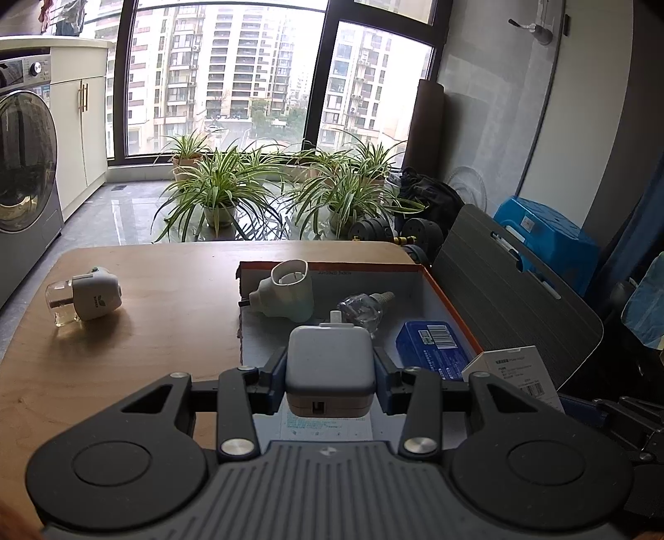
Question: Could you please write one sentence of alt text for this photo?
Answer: A black gripper holds a white, rounded block over an open box on a wooden table, with potted plants and tall buildings by the window beyond.

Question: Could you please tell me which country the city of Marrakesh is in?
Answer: Marrakesh is in Morocco.

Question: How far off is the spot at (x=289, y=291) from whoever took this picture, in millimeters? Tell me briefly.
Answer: That's 293 mm.

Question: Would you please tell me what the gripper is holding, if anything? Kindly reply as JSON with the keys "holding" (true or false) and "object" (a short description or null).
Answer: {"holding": true, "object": "white block-shaped object with rounded corners, resembling a power adapter"}

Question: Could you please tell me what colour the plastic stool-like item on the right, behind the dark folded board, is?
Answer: It is bright blue.

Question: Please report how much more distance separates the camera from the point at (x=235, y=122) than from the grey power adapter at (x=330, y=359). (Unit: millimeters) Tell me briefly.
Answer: That's about 1454 mm.

